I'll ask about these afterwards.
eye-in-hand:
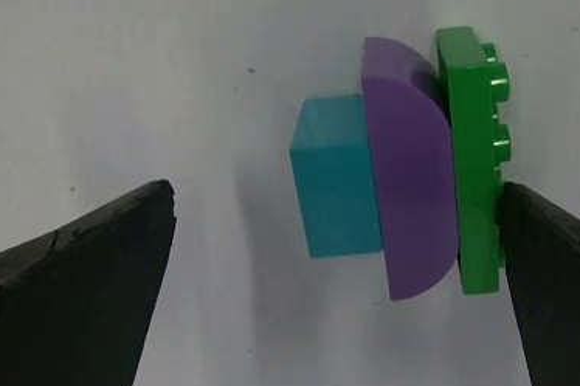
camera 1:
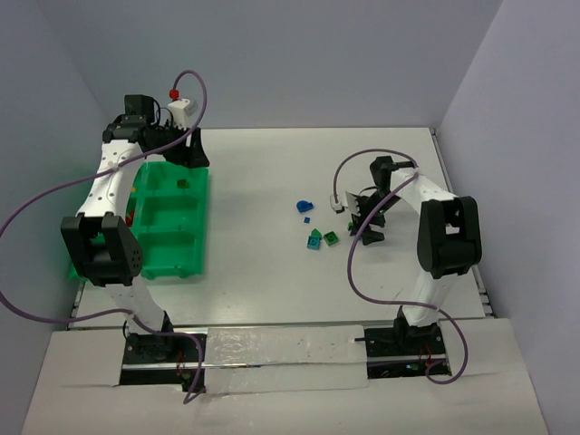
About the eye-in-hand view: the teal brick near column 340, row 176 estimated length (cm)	4.3
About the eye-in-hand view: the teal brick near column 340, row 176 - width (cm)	1.9
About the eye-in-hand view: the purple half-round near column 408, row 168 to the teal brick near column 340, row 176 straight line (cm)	1.7
